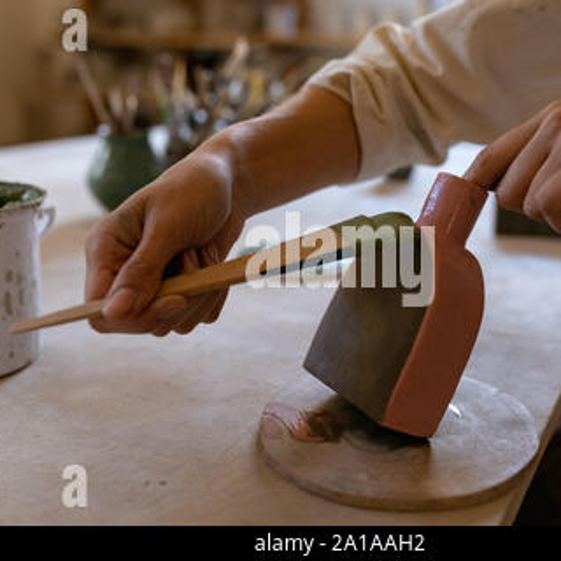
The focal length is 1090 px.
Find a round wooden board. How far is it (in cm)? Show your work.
Location: (393, 456)
Edges: (260, 442), (533, 453)
Size in pixels = sqrt((533 - 260)**2 + (453 - 442)**2) = 273 px
Real size ~ 20.0 cm
Depth = focal length * real size / size in pixels = 1090 * 20.0 / 273 = 79.9 cm
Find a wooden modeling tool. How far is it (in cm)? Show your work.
Location: (239, 270)
Edges: (11, 330), (407, 218)
Size in pixels = sqrt((407 - 11)**2 + (330 - 218)**2) = 412 px
Real size ~ 29.9 cm
Depth = focal length * real size / size in pixels = 1090 * 29.9 / 412 = 79.1 cm
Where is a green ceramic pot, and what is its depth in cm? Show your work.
Location: (121, 167)
Edges: (97, 198), (148, 135)
Size in pixels = sqrt((148 - 97)**2 + (198 - 135)**2) = 81 px
Real size ~ 10.3 cm
Depth = focal length * real size / size in pixels = 1090 * 10.3 / 81 = 138.6 cm
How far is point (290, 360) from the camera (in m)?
0.970
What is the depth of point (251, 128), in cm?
100.5
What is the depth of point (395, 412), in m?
0.779
